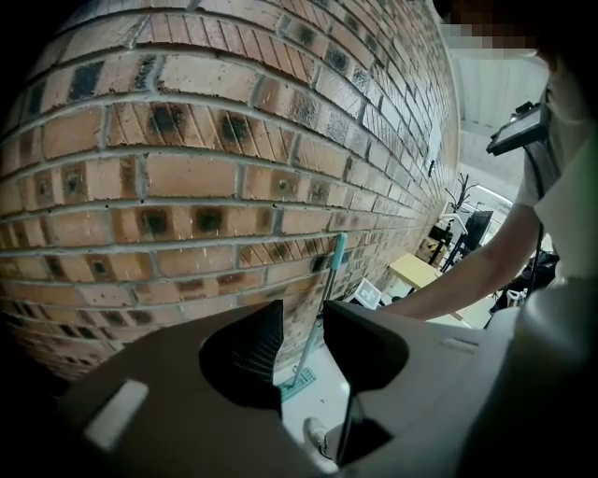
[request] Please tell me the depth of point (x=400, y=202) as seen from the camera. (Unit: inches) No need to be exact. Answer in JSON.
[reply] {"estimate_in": 20}
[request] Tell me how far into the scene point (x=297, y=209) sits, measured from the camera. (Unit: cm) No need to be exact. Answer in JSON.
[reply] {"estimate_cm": 24}
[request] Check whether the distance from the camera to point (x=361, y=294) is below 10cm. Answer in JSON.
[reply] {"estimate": false}
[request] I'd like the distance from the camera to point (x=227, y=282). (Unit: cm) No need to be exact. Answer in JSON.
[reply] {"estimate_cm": 23}
